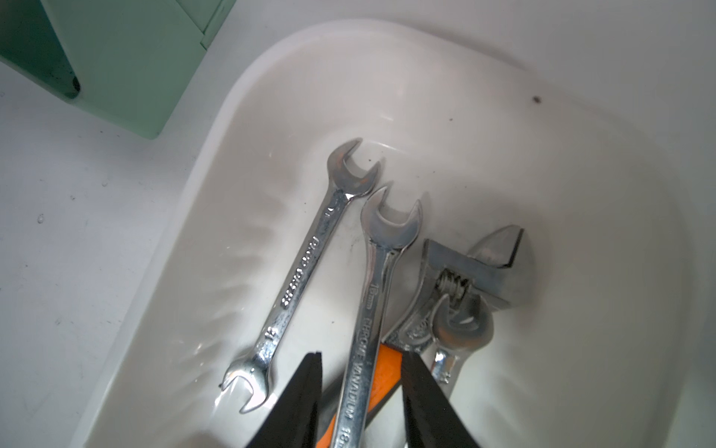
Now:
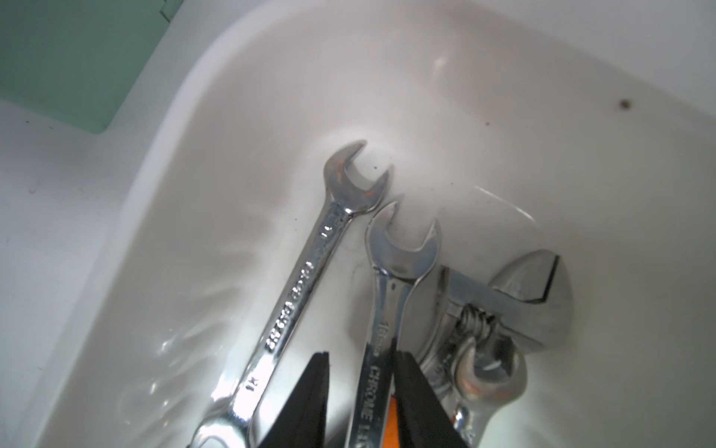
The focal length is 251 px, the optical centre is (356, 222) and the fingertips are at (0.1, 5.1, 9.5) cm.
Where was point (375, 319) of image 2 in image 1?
[368, 281]
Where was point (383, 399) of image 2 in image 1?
[374, 345]
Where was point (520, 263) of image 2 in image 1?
[491, 236]
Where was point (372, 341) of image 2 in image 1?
[365, 298]
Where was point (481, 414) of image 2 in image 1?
[456, 358]
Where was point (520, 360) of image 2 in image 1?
[488, 314]
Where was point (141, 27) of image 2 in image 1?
[186, 55]
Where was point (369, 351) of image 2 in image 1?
[363, 306]
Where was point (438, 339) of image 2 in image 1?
[421, 298]
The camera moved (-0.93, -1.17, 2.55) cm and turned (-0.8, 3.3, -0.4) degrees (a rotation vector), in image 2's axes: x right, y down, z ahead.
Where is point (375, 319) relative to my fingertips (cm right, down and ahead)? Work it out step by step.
Match in image 1: (368, 281)
Lens distortion: small
Corrected for the turn = (368, 281) rotated by (0.8, -3.3, 0.4) degrees = (353, 277)
Shift in y = 277 - 319 = -42 px
Pixels from centre = 277 - 222 = 55 px
Depth = (focal length * move down - pixels from centre * move ahead) / shift = (251 * (-1.17) - 55 * 2.55) / (-42) = (-293.67 - 140.25) / (-42) = -433.92 / (-42) = 10.3 cm
Right of the camera ~ 0.8 cm
Down from the camera ~ 3.7 cm
From the fingertips = (right, down, depth) - fingertips = (0.8, 3.7, 10.3) - (0.1, 5.1, 9.5) = (0.7, -1.4, 0.8) cm
Between the fingers? maybe
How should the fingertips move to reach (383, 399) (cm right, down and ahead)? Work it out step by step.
Match in image 1: (374, 345)
Lens distortion: small
Corrected for the turn = (374, 345) rotated by (0.8, -3.3, 0.4) degrees = (359, 340)
Shift in y = 340 - 399 = -59 px
Pixels from centre = 340 - 222 = 118 px
Depth = (focal length * move down - pixels from centre * move ahead) / shift = (251 * (-1.17) - 118 * 2.55) / (-59) = (-293.67 - 300.9) / (-59) = -594.57 / (-59) = 10.1 cm
Right of the camera ~ 1.1 cm
Down from the camera ~ 6.6 cm
From the fingertips = (right, down, depth) - fingertips = (1.1, 6.6, 10.1) - (0.1, 5.1, 9.5) = (1.0, 1.5, 0.6) cm
Between the fingers? maybe
